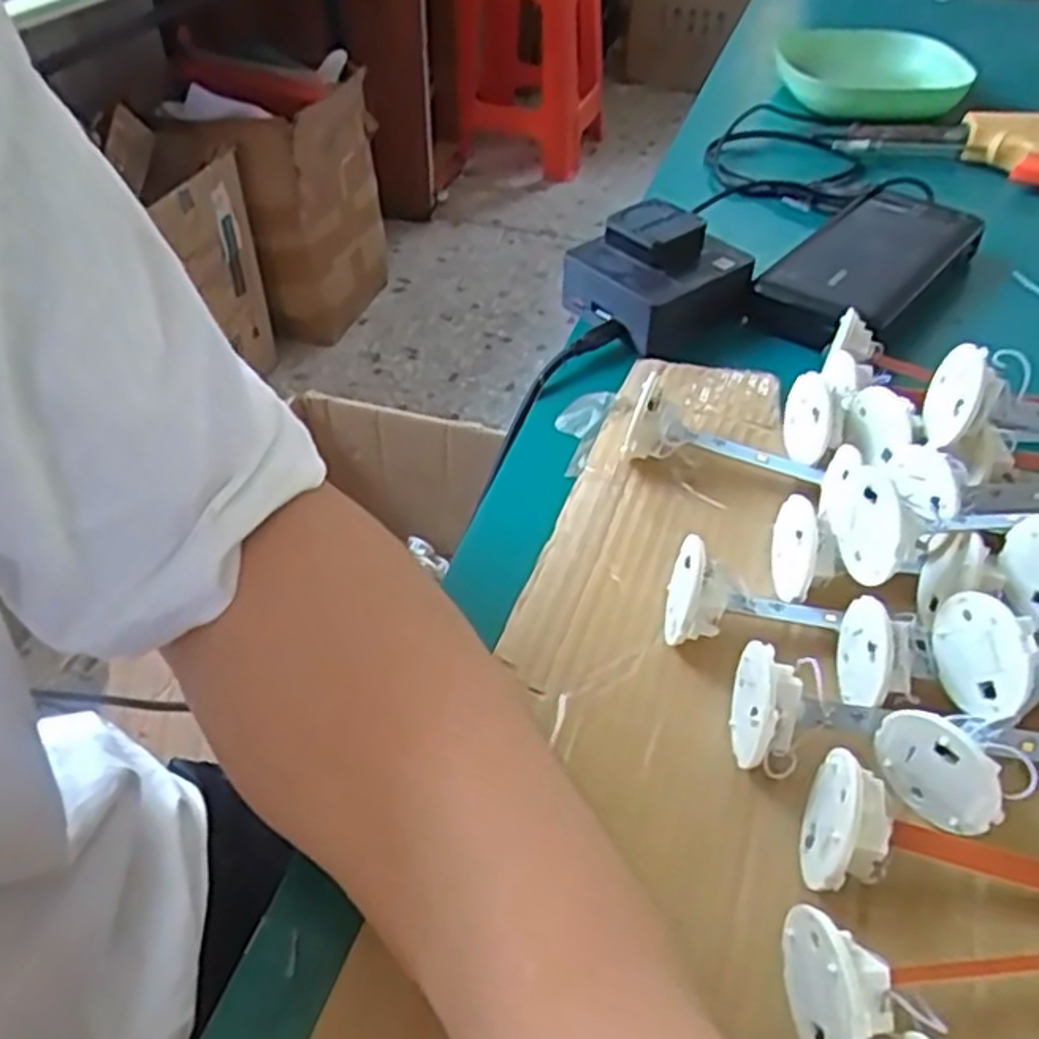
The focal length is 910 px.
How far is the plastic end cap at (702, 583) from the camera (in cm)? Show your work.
Endpoints: (702, 540), (668, 645)
Physical size ≈ 3.9 cm
Size in the image = √((702 - 668)² + (645 - 540)²) = 110 px
Depth = focal length × physical size / size in the image = 910 × 3.9 / 110 = 32.3 cm
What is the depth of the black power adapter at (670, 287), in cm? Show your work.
Endpoints: (608, 218), (744, 304)
Physical size ≈ 8.5 cm
Size in the image = √((744 - 608)² + (304 - 218)²) = 161 px
Depth = focal length × physical size / size in the image = 910 × 8.5 / 161 = 48.0 cm
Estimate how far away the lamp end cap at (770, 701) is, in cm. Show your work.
Endpoints: (768, 643), (749, 771)
Physical size ≈ 4.1 cm
Size in the image = √((768 - 749)² + (771 - 643)²) = 129 px
Depth = focal length × physical size / size in the image = 910 × 4.1 / 129 = 28.9 cm
